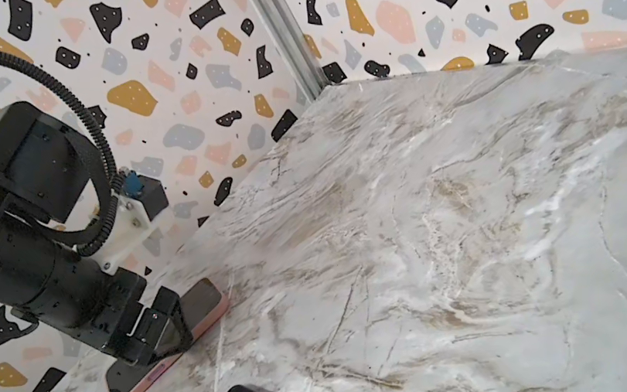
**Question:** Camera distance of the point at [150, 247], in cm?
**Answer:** About 75.9cm

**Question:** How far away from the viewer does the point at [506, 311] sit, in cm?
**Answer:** About 34.7cm

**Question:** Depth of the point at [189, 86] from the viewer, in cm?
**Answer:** About 78.5cm

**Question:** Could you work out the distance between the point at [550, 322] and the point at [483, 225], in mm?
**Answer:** About 114mm

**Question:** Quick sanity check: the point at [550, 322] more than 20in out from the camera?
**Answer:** No

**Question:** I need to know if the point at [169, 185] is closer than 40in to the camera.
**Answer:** Yes

